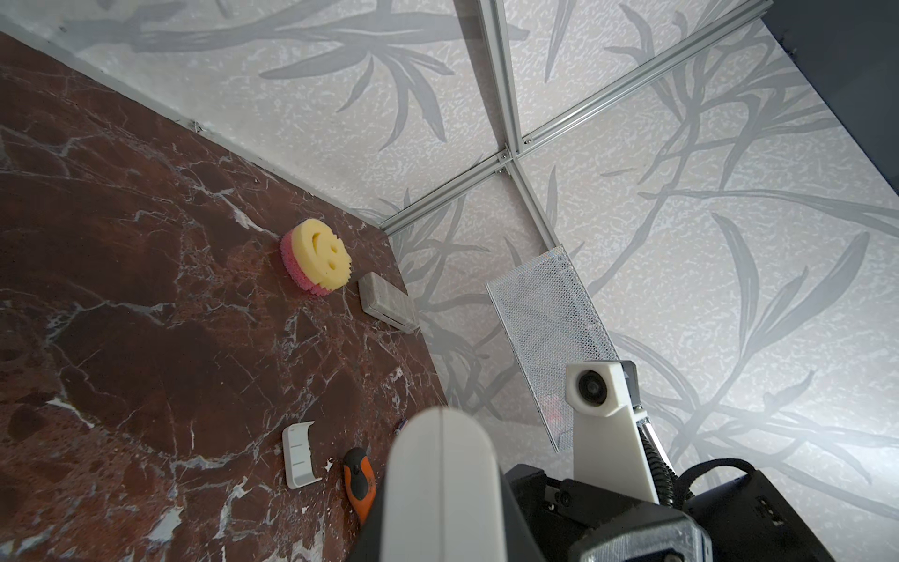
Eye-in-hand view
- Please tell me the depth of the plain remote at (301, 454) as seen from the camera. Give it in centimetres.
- 32.2 cm
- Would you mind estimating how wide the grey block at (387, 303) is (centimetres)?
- 7.2 cm
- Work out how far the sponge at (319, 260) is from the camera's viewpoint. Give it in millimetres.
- 432 mm
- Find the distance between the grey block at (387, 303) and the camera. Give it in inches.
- 23.0 in
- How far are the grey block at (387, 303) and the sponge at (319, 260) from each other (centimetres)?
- 17.8 cm
